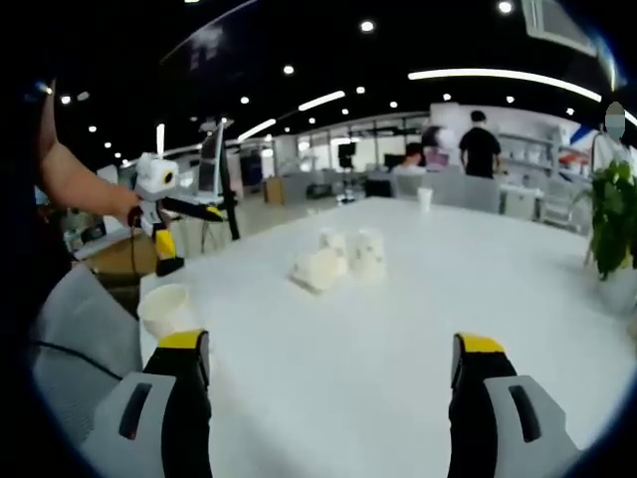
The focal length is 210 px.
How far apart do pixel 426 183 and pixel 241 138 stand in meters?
6.027

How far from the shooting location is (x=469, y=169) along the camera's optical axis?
1.875m

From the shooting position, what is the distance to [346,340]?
25.2 cm

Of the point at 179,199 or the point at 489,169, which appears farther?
the point at 489,169

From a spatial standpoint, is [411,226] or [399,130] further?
[399,130]

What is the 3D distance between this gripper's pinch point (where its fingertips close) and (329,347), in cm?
13.8

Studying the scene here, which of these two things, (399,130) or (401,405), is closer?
(401,405)

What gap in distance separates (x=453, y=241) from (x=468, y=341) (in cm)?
51.9

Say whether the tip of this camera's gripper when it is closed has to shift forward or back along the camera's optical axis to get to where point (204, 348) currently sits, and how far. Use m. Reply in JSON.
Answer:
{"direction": "back", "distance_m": 0.039}

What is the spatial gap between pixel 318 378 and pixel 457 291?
271 millimetres

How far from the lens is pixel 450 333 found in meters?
0.230

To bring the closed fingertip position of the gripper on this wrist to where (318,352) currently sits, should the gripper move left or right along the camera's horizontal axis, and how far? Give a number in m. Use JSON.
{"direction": "left", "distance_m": 0.023}

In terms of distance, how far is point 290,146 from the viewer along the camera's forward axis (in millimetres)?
5546

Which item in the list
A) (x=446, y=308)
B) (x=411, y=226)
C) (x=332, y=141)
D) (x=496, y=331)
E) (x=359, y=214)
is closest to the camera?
(x=496, y=331)

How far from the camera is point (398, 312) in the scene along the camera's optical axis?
29.0 cm

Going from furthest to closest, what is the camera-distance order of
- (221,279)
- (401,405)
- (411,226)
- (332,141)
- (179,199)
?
(332,141) > (411,226) > (221,279) > (179,199) > (401,405)

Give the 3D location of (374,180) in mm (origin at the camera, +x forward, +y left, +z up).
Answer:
(4469, -1029, 1373)

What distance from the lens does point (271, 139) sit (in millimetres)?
5375

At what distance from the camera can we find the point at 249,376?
0.196 meters

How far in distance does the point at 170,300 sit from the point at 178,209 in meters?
0.212

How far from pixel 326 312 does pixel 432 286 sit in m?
0.192

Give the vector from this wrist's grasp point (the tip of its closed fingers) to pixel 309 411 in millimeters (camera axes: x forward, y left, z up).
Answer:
(29, 30, -110)

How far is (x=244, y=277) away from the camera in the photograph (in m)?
0.428

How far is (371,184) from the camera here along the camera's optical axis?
4.529m

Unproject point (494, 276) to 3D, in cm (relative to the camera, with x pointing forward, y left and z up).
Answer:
(32.9, -33.8, -6.9)

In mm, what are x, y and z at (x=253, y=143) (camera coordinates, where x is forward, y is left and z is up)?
(5447, 2210, 2906)

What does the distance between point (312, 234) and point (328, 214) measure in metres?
0.259
